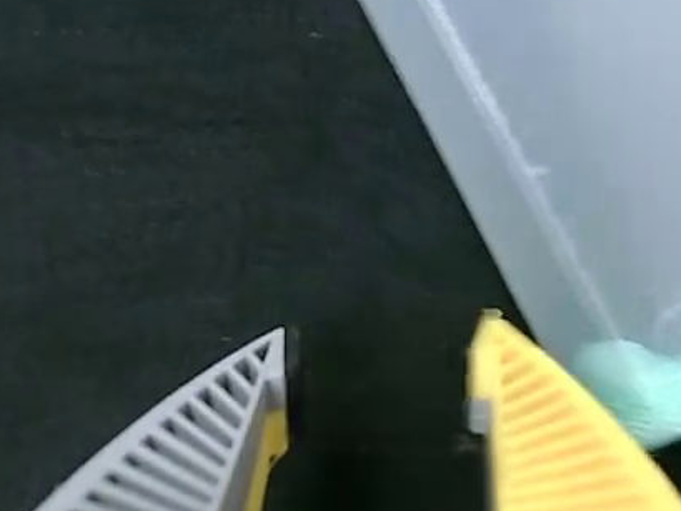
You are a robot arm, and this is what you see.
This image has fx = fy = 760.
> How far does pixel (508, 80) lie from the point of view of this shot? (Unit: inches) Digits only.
6.3
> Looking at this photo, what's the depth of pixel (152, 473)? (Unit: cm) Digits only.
9.4
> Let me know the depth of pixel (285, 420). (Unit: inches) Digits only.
4.4
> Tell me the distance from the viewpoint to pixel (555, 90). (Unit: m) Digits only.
0.160
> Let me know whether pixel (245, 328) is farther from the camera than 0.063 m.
yes
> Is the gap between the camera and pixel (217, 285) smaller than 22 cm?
yes
